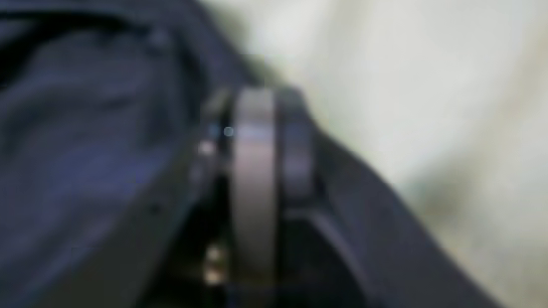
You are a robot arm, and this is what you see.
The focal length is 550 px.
Input: Estimate the distance from the camera to the surface at (x=403, y=70). Use meters.
Output: approximately 0.184 metres
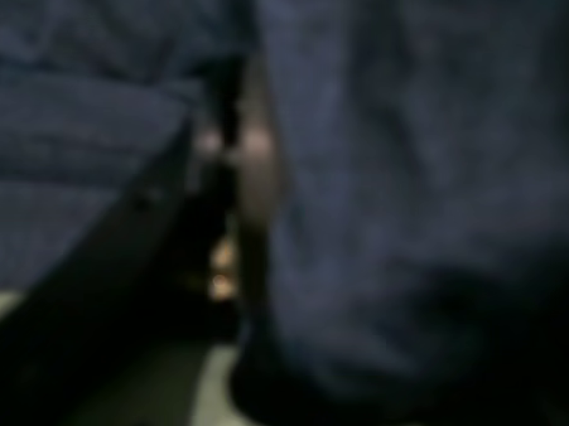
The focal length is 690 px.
Input: Estimate the distance from the camera to the surface at (x=49, y=135). Use meters.
Output: approximately 0.143 metres
